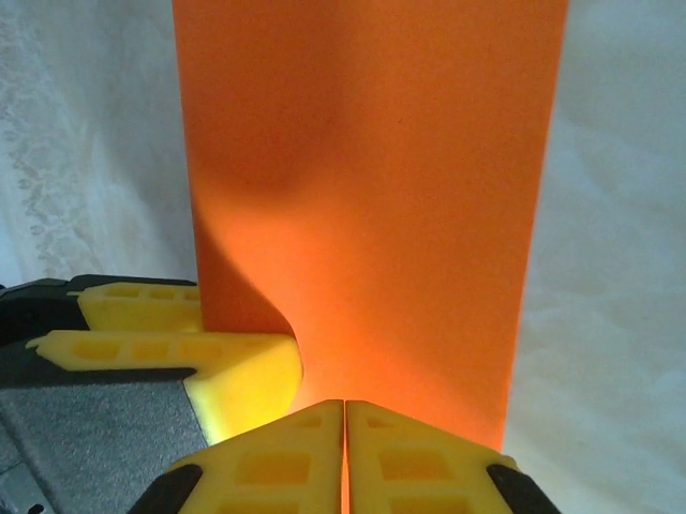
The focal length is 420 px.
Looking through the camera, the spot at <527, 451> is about 3.6 in away.
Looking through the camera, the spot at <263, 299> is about 4.5 in away.
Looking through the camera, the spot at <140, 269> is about 8.7 in away.
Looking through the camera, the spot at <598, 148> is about 2.7 in away.
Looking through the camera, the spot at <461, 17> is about 2.9 in away.
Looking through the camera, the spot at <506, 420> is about 3.6 in away.
